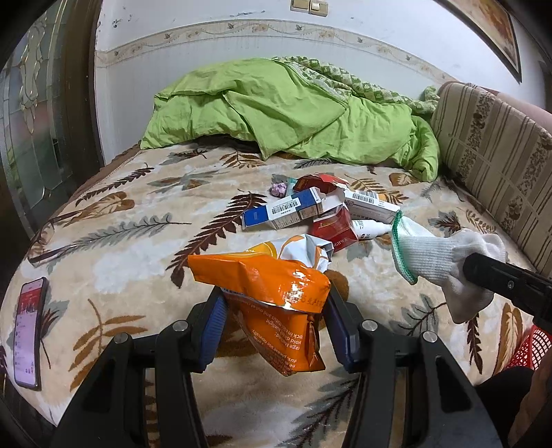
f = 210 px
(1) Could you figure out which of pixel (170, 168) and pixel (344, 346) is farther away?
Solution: pixel (170, 168)
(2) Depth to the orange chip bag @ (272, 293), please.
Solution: roughly 3.2 inches
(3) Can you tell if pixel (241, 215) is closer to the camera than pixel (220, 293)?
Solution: no
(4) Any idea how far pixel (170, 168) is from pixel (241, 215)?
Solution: roughly 11.5 inches
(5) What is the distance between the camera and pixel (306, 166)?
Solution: roughly 21.4 inches
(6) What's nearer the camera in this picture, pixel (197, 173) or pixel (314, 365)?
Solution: pixel (314, 365)
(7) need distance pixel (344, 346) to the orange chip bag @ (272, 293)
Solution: roughly 1.4 inches
